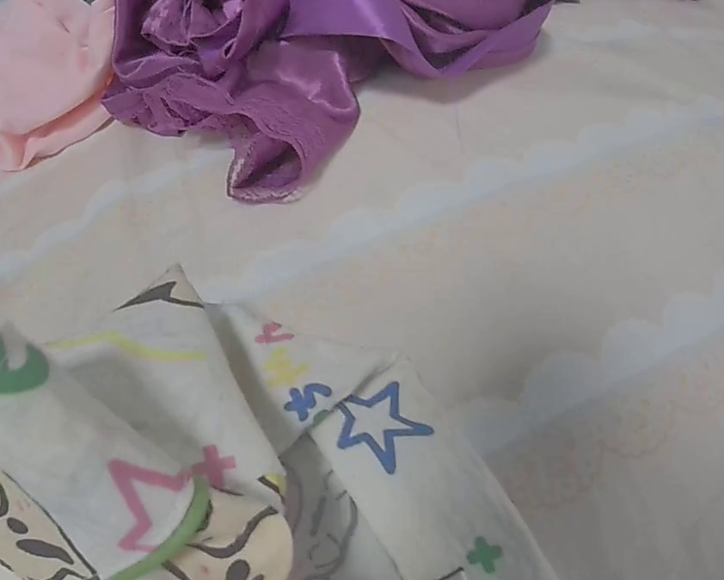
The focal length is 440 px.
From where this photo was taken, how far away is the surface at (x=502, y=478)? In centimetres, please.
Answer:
11.0 centimetres.
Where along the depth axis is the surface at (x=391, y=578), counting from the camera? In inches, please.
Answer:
3.7 inches.
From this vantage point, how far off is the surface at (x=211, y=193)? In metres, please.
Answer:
0.177 metres.
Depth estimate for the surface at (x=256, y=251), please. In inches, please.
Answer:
6.2 inches.
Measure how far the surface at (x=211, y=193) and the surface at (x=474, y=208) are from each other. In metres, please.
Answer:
0.098 metres.
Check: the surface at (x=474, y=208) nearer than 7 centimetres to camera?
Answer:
Nope.
